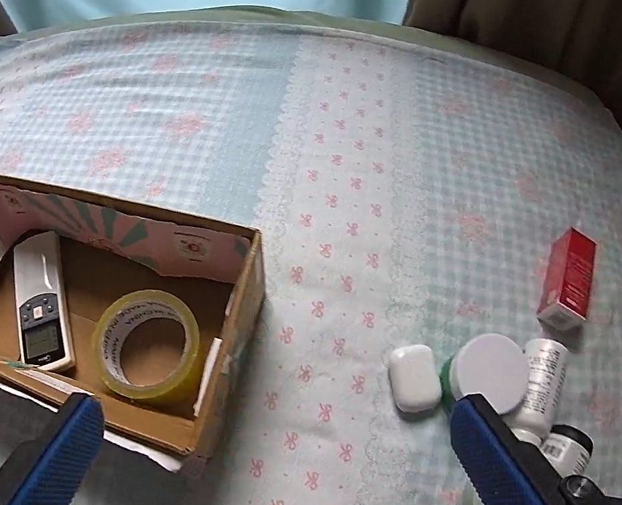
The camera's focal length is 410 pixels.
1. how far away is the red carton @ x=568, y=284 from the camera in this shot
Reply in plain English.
36.5 cm, roughly.
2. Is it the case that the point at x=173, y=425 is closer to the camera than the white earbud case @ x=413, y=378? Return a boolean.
True
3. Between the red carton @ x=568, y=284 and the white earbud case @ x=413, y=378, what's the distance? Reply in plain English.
Roughly 19.6 cm in a straight line.
